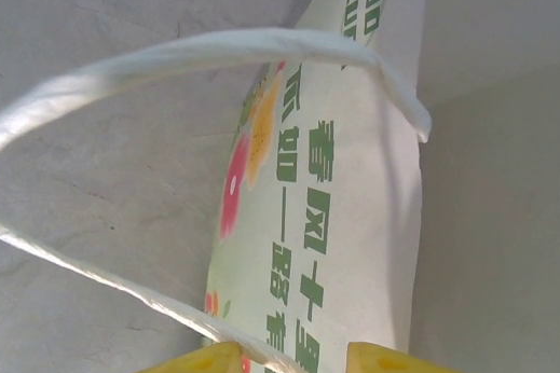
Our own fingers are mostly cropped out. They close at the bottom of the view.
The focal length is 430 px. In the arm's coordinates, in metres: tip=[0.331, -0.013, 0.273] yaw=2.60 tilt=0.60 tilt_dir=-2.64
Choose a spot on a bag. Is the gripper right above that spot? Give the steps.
Bag: at (301, 195)
Going straight down, the gripper lands at: (187, 266)
Error right in the image ~ 0.017 m
Error up in the image ~ 0.041 m
Image right, in the arm's axes = (cos(yaw), sin(yaw)) = (cos(2.60), sin(2.60)) = (-0.857, 0.516)
Image up, in the arm's axes = (-sin(yaw), cos(yaw)) = (-0.516, -0.857)
Move = error right * image right + error up * image up = 0.017 * (-0.857, 0.516) + 0.041 * (-0.516, -0.857) = (-0.036, -0.026) m
New position = tip + move = (0.331, -0.013) + (-0.036, -0.026) = (0.295, -0.039) m
Length of the move = sqrt((-0.036)**2 + (-0.026)**2) = 0.044 m
Lined up (within 0.02 m)? 0.044 >= 0.02, so no
